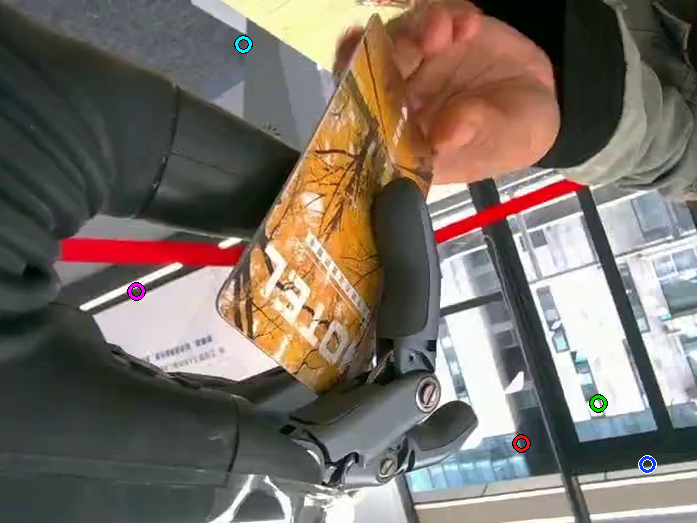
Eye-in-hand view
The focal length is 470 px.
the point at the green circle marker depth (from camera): 11 ft.
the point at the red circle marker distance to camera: 12 ft.
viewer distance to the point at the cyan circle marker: 6 ft.
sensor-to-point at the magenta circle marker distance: 13 ft.
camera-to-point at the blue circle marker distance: 10 ft.
